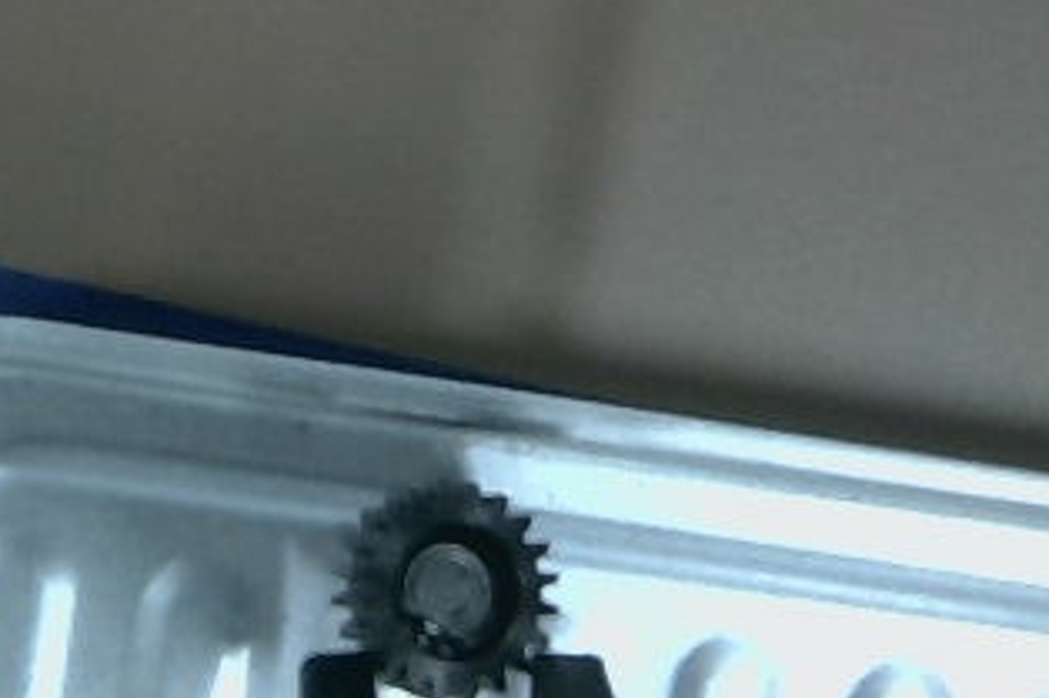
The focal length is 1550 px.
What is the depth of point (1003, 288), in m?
0.174
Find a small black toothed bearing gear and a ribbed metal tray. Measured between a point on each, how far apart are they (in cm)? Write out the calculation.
Small black toothed bearing gear: pixel (445, 586), depth ≈ 16.3 cm
Ribbed metal tray: pixel (31, 559), depth ≈ 17.1 cm
Difference across the image ≈ 4.5 cm
Depth difference = 17.1 − 16.3 = 0.8 cm
Straight-line distance = √(difference across the image² + depth difference²) = √(4.5² + 0.8²) = 4.6 cm
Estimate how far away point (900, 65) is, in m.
0.171
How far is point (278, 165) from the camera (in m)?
0.170
